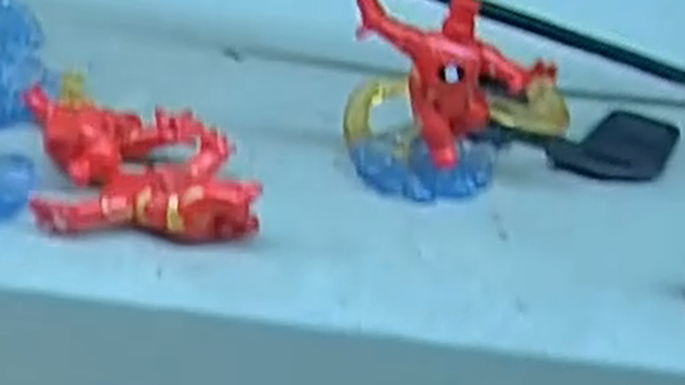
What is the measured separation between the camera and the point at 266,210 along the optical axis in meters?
0.26

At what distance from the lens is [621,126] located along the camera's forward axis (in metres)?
0.32

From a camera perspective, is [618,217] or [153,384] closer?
[153,384]

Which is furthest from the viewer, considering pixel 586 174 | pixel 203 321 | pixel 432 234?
pixel 586 174

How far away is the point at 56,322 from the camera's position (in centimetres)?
23.1

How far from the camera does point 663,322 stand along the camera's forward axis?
0.24 meters

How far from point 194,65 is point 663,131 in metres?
0.14

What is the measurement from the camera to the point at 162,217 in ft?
0.78

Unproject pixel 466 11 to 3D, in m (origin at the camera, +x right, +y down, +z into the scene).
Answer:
(0.030, -0.043, 0.263)

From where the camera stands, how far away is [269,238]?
0.25 meters

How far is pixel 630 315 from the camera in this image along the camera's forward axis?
239 mm

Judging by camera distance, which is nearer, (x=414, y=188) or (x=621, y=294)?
(x=621, y=294)

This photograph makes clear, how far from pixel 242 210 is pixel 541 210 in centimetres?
8.3

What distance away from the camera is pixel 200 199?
235 millimetres

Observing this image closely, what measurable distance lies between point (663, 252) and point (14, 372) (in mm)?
154

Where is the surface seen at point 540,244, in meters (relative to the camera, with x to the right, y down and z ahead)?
(0.048, 0.013, 0.263)

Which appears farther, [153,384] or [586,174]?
[586,174]

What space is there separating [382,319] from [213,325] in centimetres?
3.5

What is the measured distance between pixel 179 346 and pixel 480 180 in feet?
0.31

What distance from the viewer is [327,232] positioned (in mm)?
254

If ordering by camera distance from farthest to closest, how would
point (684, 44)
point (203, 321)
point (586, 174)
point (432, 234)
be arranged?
point (684, 44), point (586, 174), point (432, 234), point (203, 321)

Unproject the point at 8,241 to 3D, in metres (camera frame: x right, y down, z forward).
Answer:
(-0.072, 0.011, 0.237)

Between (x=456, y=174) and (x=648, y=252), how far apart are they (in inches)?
2.03
